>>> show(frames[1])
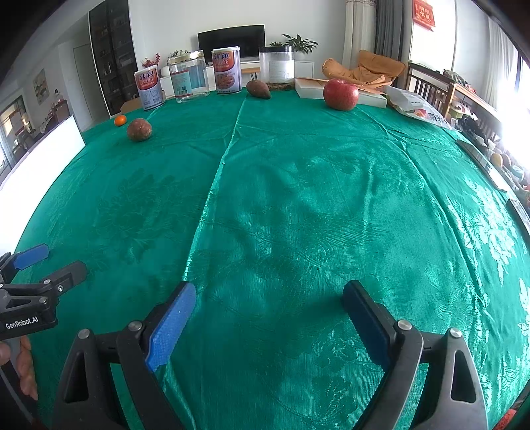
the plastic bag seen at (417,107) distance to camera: 29.3 cm.
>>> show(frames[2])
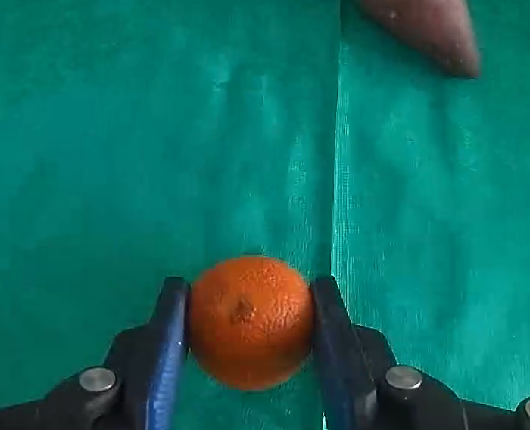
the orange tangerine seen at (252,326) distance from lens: 10.2 cm.
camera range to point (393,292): 13.3 cm.
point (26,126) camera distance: 17.4 cm.
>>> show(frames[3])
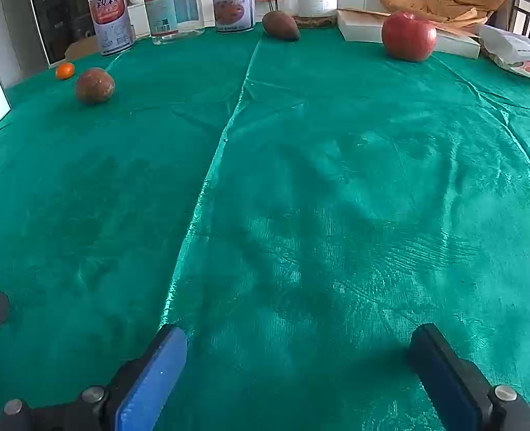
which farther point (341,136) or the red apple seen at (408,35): The red apple seen at (408,35).
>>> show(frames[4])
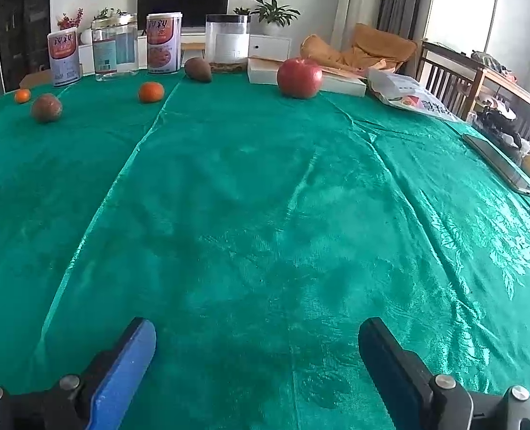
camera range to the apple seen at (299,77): 37.7 cm.
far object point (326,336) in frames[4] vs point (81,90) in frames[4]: Point (81,90) in frames[4].
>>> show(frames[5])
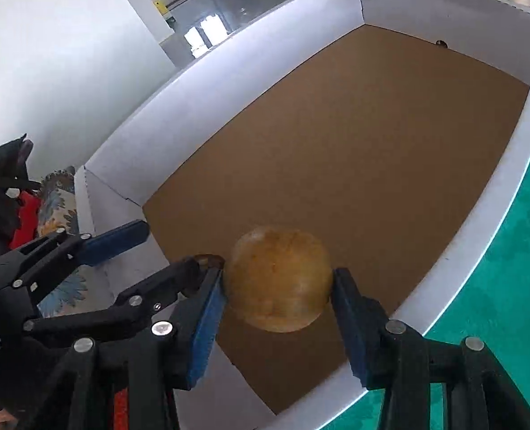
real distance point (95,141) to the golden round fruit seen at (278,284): 194.9 cm.
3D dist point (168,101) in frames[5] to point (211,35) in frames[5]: 215.2 cm.
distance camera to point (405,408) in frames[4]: 6.3 cm.
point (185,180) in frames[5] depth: 29.2 cm.
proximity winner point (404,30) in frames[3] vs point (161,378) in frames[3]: Point (161,378) in frames[3].
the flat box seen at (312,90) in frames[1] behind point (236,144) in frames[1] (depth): 11.3 cm.
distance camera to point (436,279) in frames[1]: 11.1 cm.
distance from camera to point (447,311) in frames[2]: 12.9 cm.
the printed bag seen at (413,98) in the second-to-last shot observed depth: 42.5 cm.
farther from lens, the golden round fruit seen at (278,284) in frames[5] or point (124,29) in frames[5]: Point (124,29) in frames[5].
